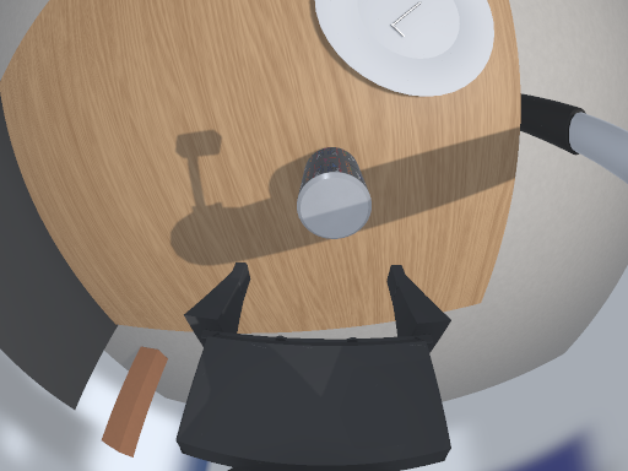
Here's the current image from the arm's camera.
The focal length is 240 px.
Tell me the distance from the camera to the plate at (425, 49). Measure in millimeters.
218
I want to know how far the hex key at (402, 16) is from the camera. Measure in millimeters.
195
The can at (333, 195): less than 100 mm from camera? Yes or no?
no
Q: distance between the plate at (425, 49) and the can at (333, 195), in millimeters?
227
